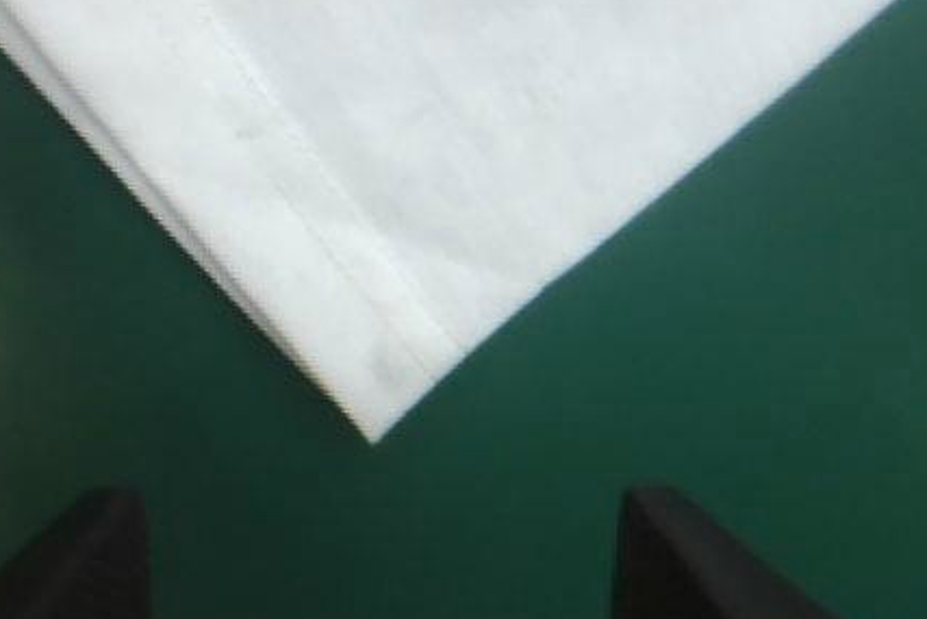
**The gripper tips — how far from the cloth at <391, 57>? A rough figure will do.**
roughly 7 cm

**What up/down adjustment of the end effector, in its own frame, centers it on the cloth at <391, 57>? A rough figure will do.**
up by 5 cm

